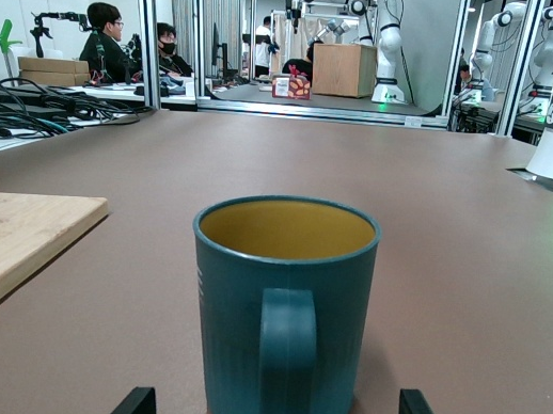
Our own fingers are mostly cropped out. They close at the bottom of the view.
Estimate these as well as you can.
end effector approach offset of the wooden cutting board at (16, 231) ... 179 millimetres
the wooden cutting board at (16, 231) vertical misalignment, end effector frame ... 55 millimetres up
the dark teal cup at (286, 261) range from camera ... 146 millimetres
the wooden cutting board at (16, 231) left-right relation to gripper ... left
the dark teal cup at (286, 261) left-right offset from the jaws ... 4 millimetres to the right
